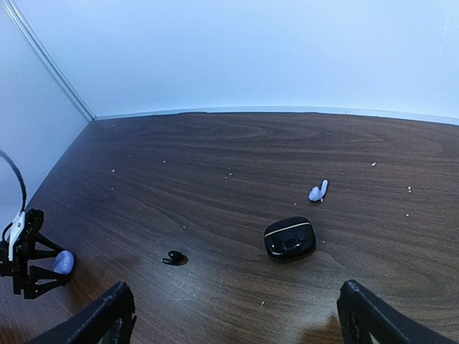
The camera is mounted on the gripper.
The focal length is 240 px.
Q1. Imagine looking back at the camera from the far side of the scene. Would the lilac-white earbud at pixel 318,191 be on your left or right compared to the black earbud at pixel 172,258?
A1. Left

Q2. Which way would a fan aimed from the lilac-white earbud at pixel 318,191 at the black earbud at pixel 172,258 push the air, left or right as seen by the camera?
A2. Left

